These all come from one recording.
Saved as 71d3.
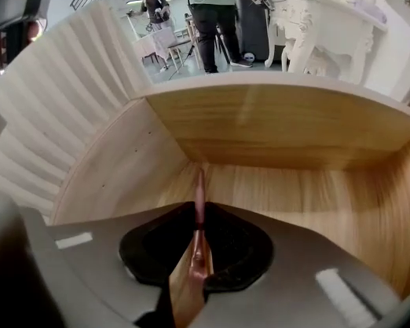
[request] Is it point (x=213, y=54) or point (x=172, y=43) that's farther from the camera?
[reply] point (x=172, y=43)
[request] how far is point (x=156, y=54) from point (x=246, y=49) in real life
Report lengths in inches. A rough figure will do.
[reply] 58 inches
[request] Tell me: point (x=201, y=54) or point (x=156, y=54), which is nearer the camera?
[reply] point (x=201, y=54)
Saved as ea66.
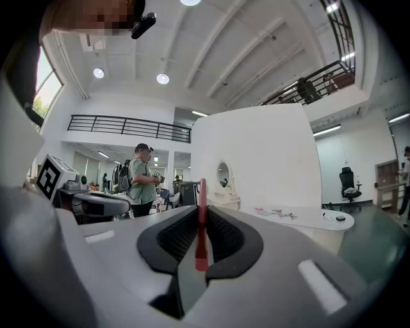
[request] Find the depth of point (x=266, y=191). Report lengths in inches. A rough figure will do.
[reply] 50 inches
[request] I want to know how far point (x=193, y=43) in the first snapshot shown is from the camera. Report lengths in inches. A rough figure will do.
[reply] 40 inches
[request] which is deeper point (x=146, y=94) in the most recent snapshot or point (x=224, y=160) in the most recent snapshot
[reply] point (x=146, y=94) in the most recent snapshot
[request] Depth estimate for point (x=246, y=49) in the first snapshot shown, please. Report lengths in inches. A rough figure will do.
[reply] 40 inches
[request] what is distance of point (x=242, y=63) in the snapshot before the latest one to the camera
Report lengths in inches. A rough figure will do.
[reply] 44 inches
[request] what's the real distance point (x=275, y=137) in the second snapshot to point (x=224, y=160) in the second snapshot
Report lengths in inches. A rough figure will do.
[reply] 45 inches
